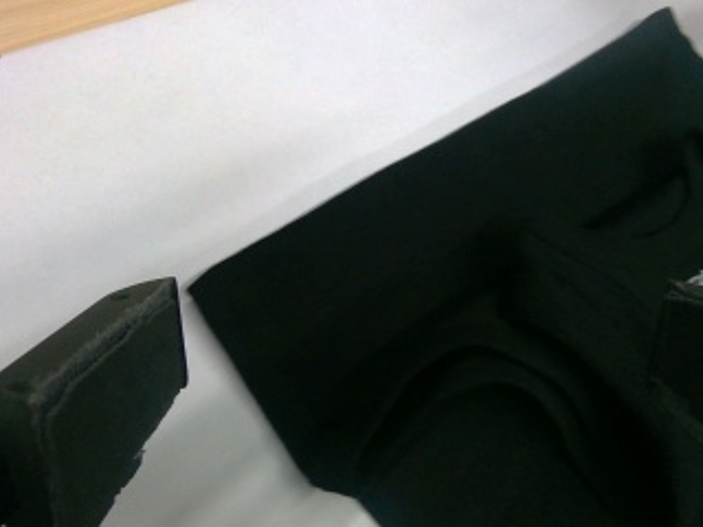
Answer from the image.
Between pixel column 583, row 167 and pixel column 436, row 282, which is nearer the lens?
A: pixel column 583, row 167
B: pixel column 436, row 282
B: pixel column 436, row 282
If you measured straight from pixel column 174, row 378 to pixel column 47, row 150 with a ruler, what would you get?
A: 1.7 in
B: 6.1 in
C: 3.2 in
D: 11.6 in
B: 6.1 in
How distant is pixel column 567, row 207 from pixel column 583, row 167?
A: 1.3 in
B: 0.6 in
A: 1.3 in
